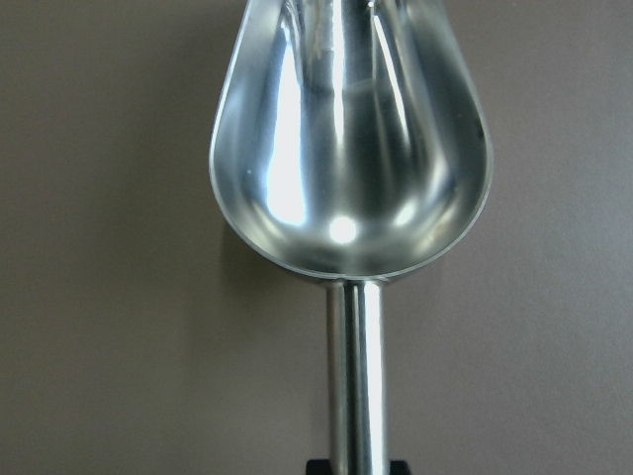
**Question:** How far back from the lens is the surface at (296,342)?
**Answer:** 18.9 cm

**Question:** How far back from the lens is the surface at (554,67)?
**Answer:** 20.4 cm

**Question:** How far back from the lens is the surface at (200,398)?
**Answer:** 18.7 cm

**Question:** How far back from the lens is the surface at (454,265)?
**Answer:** 19.2 cm

